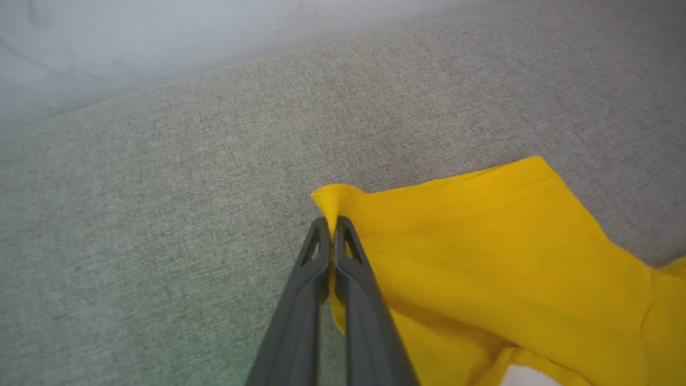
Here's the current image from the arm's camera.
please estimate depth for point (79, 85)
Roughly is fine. Roughly 0.24 m.
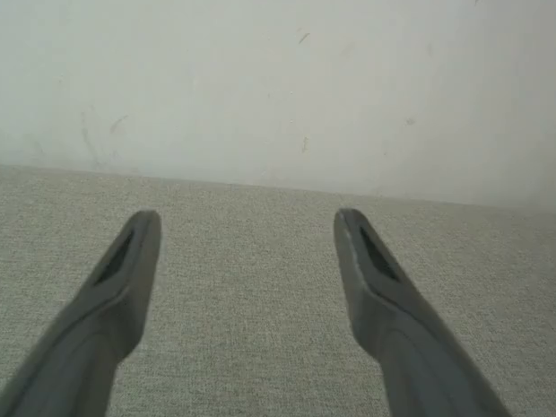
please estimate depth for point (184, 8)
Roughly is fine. Roughly 0.44 m.
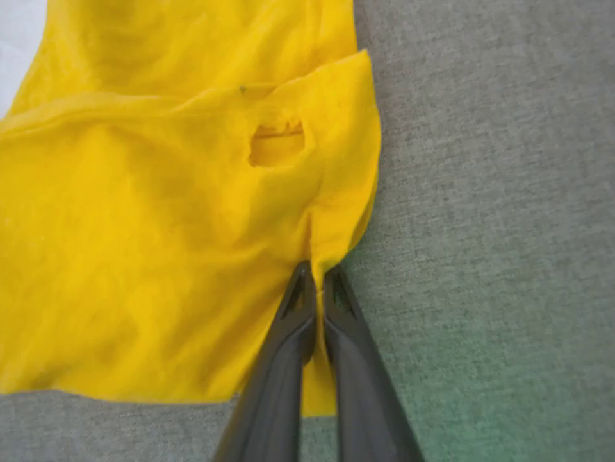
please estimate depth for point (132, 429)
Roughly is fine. Roughly 0.10 m.
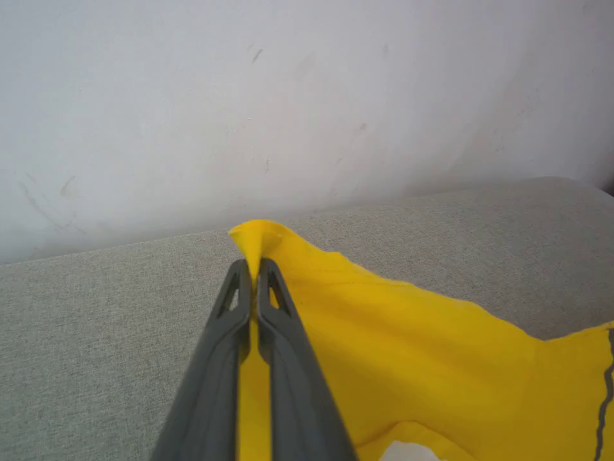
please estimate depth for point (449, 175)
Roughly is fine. Roughly 0.54 m.
